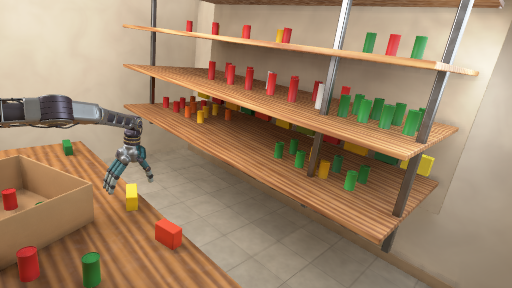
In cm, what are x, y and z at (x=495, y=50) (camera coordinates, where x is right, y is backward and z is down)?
(147.9, -179.9, -57.8)

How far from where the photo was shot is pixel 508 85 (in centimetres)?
196.8

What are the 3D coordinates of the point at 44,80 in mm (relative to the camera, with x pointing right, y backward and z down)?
(-2244, -3090, -674)

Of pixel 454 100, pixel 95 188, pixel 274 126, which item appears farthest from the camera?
pixel 274 126

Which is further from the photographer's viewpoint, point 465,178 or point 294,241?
point 294,241

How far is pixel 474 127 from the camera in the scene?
83.79 inches

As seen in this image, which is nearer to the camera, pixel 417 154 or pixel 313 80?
pixel 417 154

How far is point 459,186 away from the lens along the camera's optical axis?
2.25 meters

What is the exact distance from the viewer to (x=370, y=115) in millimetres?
1845

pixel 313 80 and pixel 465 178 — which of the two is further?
pixel 313 80

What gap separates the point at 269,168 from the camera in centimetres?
191.9

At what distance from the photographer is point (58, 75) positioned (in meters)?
3.17

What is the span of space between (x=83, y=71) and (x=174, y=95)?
1.22 m

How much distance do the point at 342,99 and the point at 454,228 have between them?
4.999 ft

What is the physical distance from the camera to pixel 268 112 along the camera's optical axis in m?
1.67

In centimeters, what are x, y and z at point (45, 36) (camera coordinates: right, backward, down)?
(-215.4, -298.1, -110.0)

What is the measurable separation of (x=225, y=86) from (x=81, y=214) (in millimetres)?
1358

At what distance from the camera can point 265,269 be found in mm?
2368

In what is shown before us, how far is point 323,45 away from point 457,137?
128.6 cm

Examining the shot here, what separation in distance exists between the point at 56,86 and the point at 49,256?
2.57 metres

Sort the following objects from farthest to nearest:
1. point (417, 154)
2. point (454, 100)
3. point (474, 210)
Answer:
1. point (474, 210)
2. point (454, 100)
3. point (417, 154)

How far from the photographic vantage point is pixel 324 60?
2605mm

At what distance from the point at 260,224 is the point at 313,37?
1.88 meters
